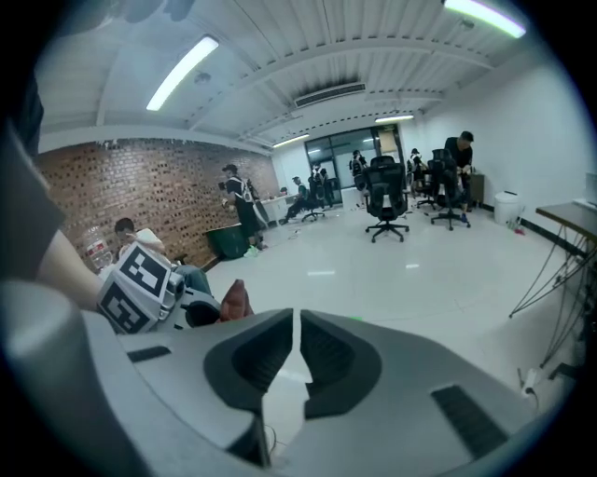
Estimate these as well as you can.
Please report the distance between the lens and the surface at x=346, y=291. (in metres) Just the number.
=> 1.16
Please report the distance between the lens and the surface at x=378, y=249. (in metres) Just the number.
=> 1.64
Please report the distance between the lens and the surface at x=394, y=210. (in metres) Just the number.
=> 1.53
